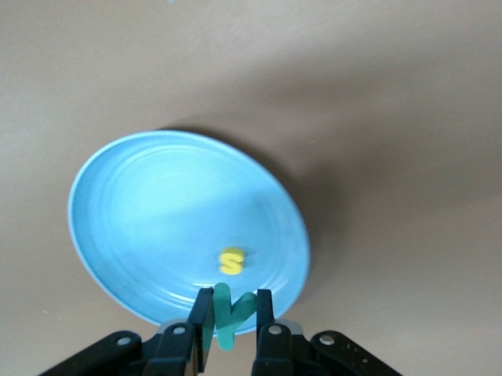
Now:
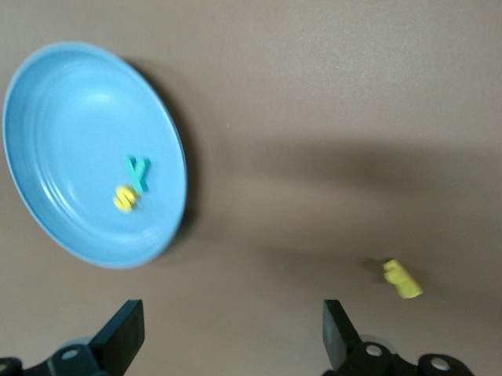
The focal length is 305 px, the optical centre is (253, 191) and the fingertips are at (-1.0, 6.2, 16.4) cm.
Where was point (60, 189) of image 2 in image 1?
[159, 284]
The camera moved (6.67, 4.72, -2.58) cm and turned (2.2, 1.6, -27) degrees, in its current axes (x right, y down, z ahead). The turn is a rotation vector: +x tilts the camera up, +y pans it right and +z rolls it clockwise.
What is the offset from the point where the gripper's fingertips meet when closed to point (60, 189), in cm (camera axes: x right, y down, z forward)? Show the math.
Match in image 1: (159, 284)
Lens distortion: small
Corrected for the turn = (159, 284) rotated by (-2.2, -1.6, 27) degrees = (113, 241)
Disparity in x = 113 - 60 = 53 px
Pixels from centre = 113 - 253 = -140 px
Depth = (focal length * move right - pixels from centre * move ahead) / disparity = (305 * 6.67 - (-140) * (-2.58)) / 53 = (2034.35 - 361.2) / 53 = 1673.15 / 53 = 31.6 cm
Right of the camera ~ -20.3 cm
Down from the camera ~ -0.2 cm
Offset = (right, down, depth) - fingertips = (-20.3, -0.2, 31.6) - (-1.0, 6.2, 16.4) = (-19.3, -6.4, 15.2) cm
If I closed now, would that point be between the fingertips? no
